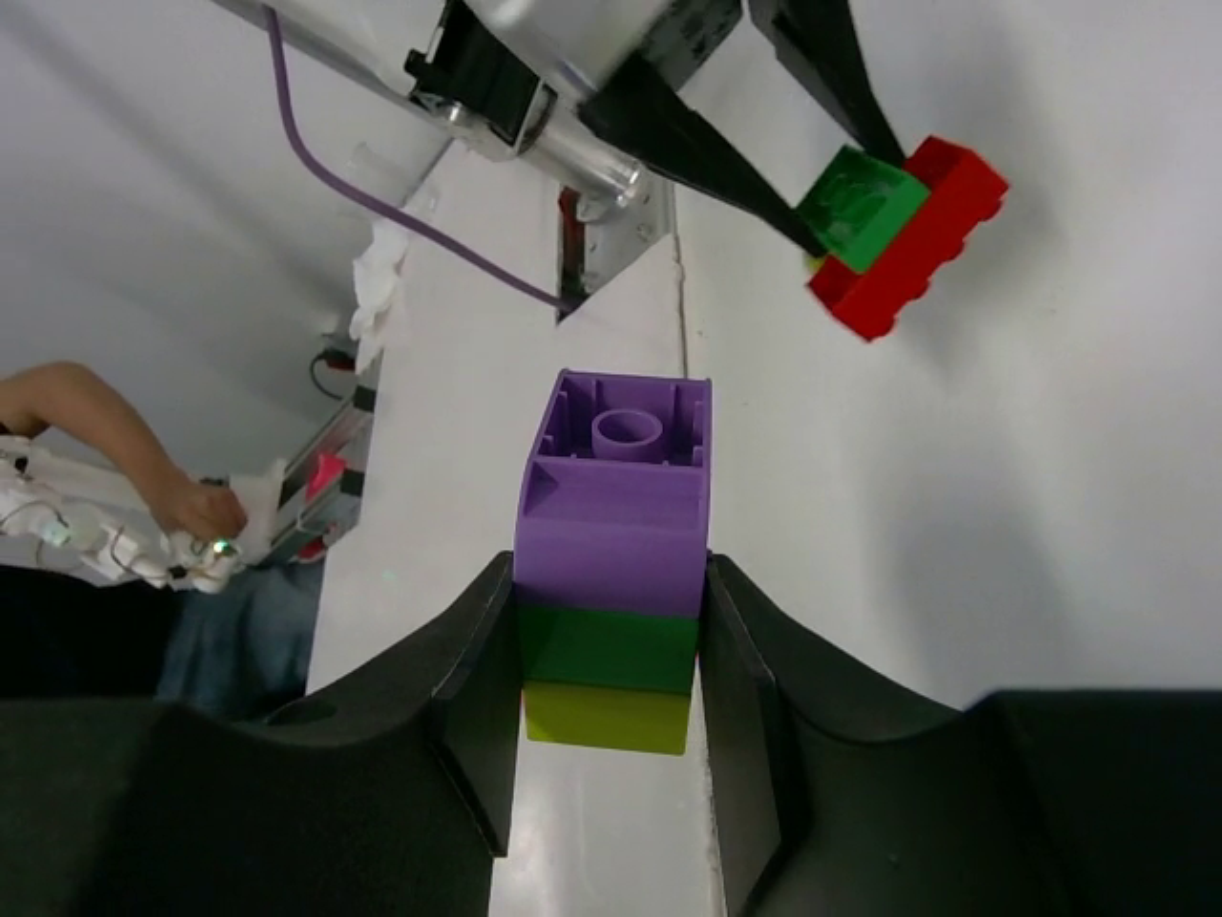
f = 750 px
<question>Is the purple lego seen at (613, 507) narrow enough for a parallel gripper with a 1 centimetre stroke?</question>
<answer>No.</answer>
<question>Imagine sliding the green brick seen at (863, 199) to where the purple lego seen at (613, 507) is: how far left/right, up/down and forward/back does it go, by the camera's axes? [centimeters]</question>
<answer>Left 8.0 centimetres; down 9.4 centimetres; back 12.2 centimetres.</answer>
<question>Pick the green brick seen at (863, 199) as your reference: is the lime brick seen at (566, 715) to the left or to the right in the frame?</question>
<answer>Left.</answer>
